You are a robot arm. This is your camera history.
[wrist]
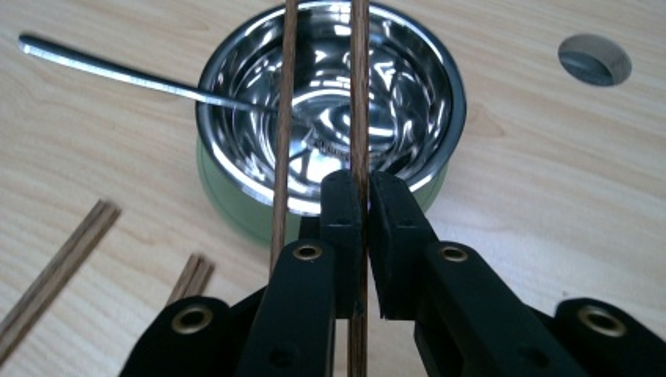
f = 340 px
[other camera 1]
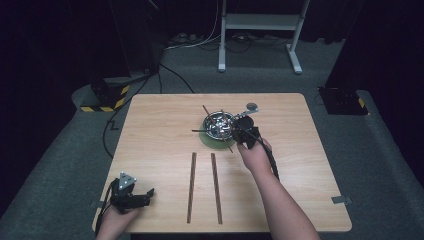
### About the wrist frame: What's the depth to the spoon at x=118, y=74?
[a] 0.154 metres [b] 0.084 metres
[a] 0.154 metres

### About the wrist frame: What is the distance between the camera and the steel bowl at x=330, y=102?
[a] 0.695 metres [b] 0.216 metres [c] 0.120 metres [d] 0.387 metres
[b] 0.216 metres

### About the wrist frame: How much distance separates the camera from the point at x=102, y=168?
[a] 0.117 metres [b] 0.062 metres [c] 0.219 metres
[c] 0.219 metres

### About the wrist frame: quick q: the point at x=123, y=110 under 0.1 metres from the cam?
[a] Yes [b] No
[b] No

